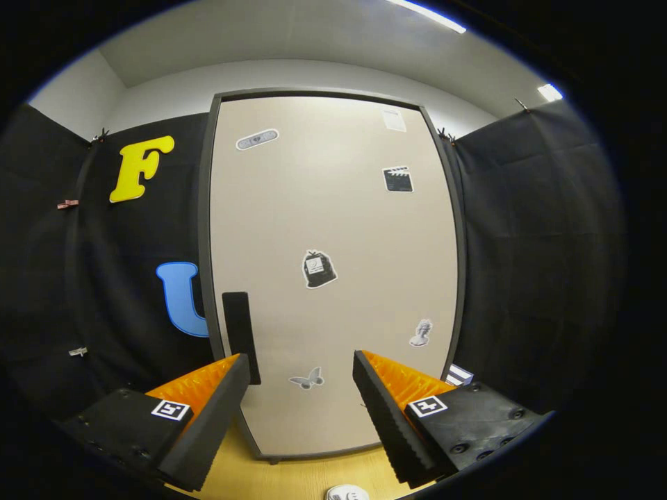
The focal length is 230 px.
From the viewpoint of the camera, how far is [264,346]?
25.6cm

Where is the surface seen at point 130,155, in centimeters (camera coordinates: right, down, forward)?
(-77.6, -45.9, 55.2)

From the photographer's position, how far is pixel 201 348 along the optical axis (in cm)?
59.7

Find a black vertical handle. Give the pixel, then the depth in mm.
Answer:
[240, 337], 248 mm

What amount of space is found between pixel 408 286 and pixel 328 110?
12.97 inches

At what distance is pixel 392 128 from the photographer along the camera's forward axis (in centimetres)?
32.3

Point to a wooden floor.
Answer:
[295,476]

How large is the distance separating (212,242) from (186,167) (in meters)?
0.63

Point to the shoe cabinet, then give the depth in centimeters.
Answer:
(330, 229), 28.3 centimeters

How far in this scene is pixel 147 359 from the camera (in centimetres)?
51.6

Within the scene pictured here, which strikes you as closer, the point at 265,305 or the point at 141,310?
the point at 265,305

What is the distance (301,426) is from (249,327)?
23.1 centimetres

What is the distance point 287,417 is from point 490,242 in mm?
1034

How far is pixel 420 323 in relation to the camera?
309 millimetres

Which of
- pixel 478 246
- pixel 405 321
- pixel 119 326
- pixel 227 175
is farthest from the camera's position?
pixel 478 246

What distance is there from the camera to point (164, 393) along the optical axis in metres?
0.07

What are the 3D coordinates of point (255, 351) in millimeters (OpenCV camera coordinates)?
(-96, 149, 252)

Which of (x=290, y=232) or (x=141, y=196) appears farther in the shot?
(x=141, y=196)

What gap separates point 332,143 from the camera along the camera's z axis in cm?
29.4

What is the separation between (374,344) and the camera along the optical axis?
0.955 feet
